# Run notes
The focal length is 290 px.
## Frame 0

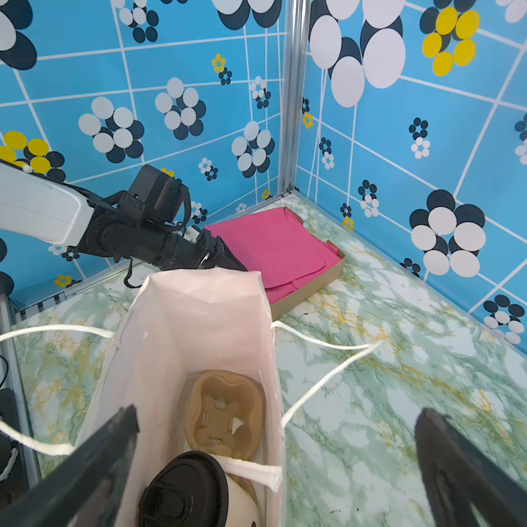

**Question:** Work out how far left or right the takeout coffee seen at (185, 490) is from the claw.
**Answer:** left: 82 mm

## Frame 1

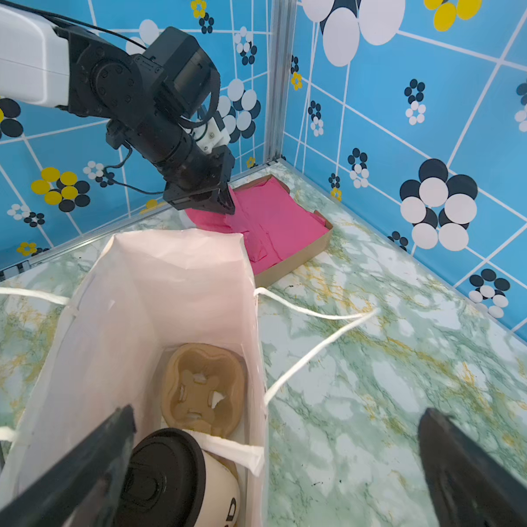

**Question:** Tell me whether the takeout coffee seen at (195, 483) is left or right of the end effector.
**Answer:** left

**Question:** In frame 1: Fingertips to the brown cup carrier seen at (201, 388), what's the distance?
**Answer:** roughly 359 mm

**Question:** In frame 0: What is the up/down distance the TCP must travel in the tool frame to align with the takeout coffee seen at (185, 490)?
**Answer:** down: 219 mm

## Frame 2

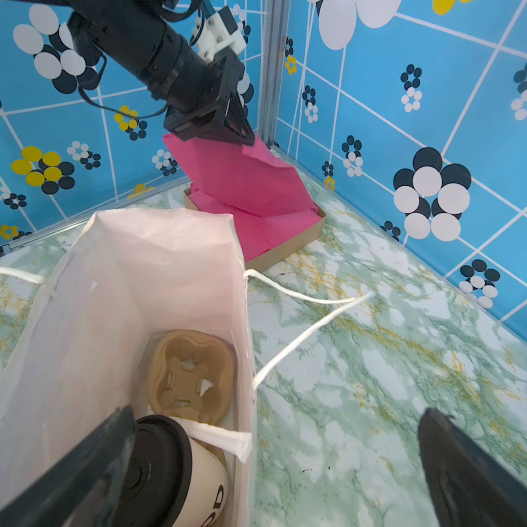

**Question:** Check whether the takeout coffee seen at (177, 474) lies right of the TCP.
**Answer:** no

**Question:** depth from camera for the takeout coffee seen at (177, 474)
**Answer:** roughly 237 mm

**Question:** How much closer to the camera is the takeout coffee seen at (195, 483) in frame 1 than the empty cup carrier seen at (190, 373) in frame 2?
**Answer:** 160 mm

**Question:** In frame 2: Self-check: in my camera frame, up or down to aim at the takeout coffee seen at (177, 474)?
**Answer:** down

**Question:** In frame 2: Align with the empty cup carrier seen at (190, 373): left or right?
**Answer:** left

